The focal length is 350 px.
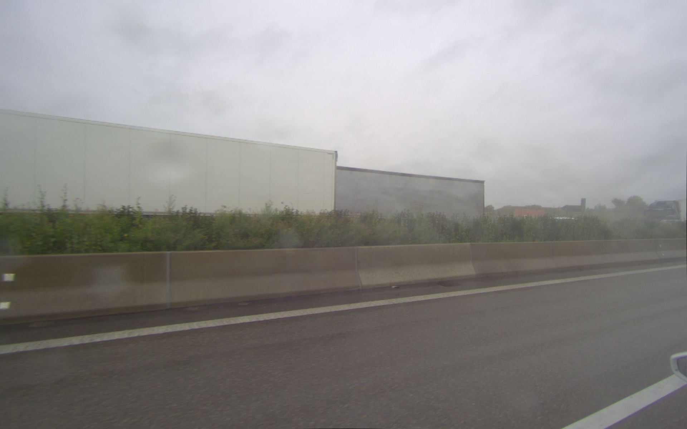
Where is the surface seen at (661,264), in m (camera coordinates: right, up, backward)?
(10.61, -1.54, -11.85)

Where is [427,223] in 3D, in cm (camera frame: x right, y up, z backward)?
(213, -17, -921)

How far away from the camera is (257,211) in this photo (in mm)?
13956

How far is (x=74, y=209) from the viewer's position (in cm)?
1110

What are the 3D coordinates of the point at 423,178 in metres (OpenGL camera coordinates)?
(5.26, 2.48, -23.89)

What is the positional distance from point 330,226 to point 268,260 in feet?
5.39

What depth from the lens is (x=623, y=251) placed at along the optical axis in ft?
43.3

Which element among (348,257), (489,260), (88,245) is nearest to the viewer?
(88,245)

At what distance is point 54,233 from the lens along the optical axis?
525 cm

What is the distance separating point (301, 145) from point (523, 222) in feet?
29.1

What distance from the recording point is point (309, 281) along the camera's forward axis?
671cm

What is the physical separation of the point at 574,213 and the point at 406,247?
8602 mm

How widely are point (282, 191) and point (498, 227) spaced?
26.8 feet

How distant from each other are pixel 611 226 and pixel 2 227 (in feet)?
59.7

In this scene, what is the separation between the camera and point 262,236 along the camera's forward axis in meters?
6.70

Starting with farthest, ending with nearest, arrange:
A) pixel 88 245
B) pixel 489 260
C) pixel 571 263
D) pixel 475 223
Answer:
1. pixel 571 263
2. pixel 475 223
3. pixel 489 260
4. pixel 88 245

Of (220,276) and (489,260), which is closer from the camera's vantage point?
(220,276)

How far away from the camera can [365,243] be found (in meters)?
7.80

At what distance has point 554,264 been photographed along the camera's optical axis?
1072 centimetres

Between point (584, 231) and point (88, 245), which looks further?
point (584, 231)

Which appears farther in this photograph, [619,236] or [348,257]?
[619,236]

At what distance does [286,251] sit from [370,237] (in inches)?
80.4

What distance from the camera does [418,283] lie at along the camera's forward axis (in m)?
8.14
